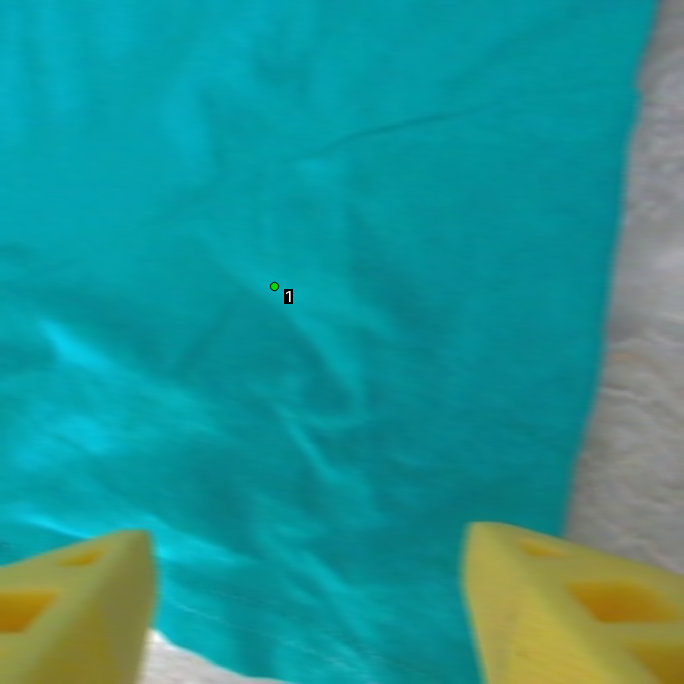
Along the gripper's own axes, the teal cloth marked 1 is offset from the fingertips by 0.8 centimeters left, 2.8 centimeters up and 5.5 centimeters forward.
